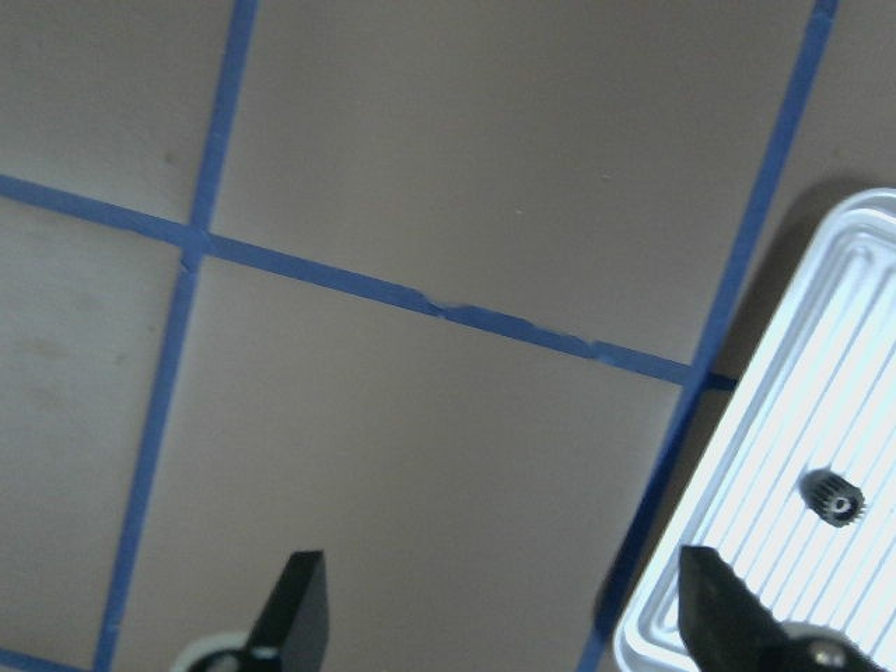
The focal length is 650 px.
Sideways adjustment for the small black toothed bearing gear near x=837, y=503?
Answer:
17.1 centimeters right
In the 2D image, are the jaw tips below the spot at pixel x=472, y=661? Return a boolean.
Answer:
false
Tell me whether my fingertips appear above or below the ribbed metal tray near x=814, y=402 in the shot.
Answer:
below
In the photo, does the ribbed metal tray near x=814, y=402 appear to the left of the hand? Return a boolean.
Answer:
false
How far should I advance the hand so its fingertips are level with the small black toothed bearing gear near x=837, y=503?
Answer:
14.5 centimeters
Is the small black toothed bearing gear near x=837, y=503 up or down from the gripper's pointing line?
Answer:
down
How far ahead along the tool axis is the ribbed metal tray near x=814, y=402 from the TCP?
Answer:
14.5 centimeters
